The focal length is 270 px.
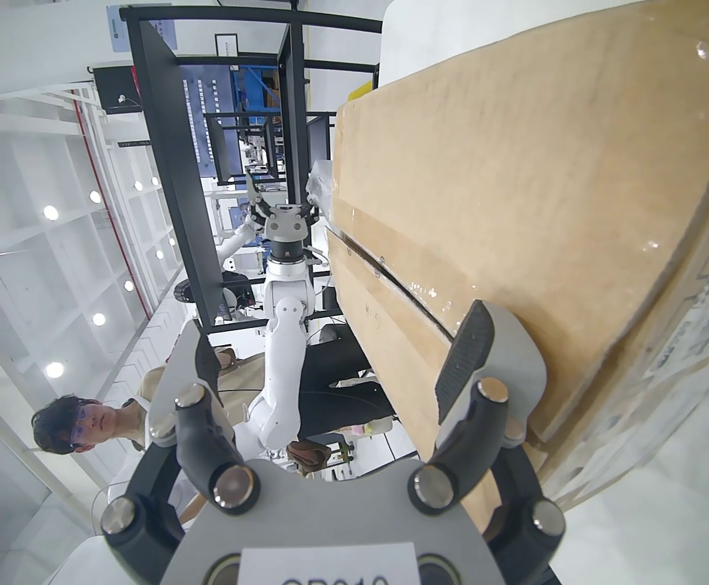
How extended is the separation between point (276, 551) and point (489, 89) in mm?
141

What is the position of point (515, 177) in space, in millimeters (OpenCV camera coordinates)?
(56, -37, 85)

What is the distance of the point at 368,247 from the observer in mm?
225

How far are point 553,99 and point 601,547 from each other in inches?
14.20

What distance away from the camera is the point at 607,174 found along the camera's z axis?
59 mm

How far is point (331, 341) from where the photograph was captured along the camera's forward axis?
3.270 feet

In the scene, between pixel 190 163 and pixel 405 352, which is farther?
pixel 190 163

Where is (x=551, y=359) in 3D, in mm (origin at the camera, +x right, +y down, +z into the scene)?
(64, 21, 80)

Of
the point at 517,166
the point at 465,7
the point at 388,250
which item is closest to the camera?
the point at 517,166

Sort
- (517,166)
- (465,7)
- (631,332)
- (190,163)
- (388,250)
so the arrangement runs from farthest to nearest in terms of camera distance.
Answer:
1. (190,163)
2. (465,7)
3. (388,250)
4. (517,166)
5. (631,332)

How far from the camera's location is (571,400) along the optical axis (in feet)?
0.253

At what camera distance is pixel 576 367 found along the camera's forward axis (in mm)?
74

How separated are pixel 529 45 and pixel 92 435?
4.426 ft

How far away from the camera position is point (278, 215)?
455 millimetres

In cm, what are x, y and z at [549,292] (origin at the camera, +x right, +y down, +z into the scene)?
(6.1, 0.1, 7.8)

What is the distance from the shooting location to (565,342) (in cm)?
7.5

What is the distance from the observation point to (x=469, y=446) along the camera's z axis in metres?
0.063

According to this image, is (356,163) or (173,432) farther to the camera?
(356,163)

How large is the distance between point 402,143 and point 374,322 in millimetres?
146

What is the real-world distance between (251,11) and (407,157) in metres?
0.690

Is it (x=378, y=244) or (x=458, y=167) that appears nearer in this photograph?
(x=458, y=167)

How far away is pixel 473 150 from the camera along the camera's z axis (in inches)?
4.01

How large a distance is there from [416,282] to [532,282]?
0.246 feet
